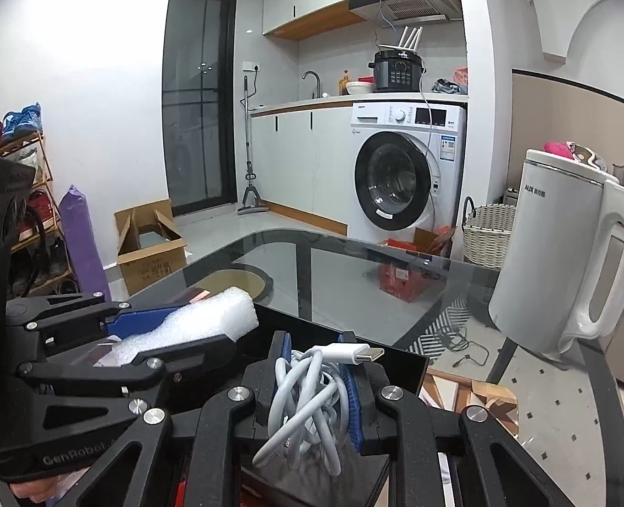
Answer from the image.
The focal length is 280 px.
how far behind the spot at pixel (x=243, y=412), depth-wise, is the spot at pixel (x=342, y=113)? 4.7ft
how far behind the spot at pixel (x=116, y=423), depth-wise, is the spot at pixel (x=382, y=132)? 3.8ft
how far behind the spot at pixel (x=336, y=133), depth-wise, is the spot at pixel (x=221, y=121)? 1.7ft
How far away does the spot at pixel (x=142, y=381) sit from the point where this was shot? 0.3ft
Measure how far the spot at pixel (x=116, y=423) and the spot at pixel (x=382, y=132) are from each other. 4.5ft
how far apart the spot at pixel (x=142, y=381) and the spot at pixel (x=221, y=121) 8.0ft
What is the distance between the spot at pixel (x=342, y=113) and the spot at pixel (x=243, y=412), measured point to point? 5.6ft
